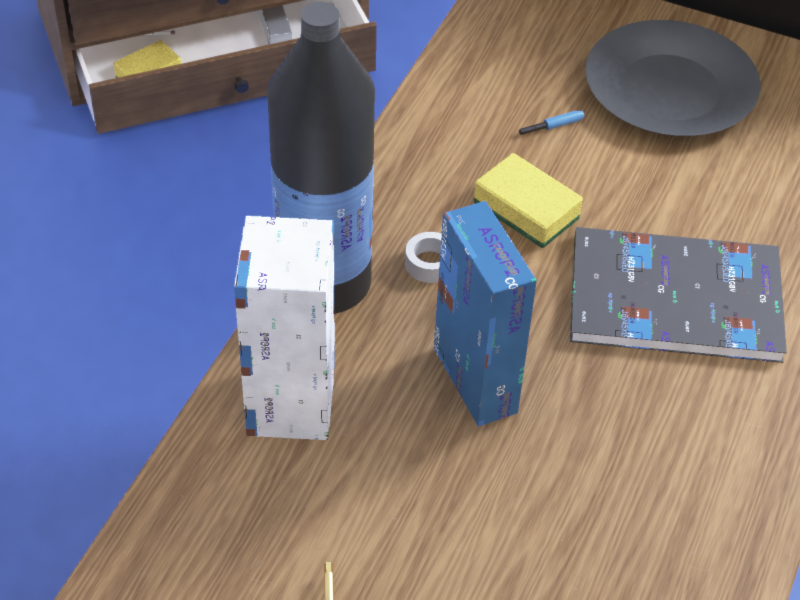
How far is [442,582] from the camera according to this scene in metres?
1.23

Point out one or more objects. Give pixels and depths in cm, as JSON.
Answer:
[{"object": "bottle", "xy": [326, 145], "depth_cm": 125.2}]

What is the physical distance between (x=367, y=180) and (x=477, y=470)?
26.2cm

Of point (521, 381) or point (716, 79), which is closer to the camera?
point (521, 381)

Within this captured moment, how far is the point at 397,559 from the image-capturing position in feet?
4.09

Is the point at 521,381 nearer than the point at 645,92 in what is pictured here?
Yes

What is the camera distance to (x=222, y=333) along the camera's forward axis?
2.62 meters

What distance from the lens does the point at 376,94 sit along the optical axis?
302.3cm

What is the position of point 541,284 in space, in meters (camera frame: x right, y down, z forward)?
(0.132, -0.014, 1.444)

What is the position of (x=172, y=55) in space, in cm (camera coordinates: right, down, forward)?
(-43.9, -47.2, 299.1)

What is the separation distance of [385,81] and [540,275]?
1656 mm

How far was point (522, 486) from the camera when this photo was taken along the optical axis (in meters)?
1.30

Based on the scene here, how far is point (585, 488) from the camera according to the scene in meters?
1.30

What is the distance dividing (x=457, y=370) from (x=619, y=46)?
0.49 meters

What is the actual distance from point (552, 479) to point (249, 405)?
261 millimetres

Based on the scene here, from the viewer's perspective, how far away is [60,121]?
9.675 ft

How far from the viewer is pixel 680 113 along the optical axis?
159.7 cm

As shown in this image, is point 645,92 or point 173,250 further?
point 173,250
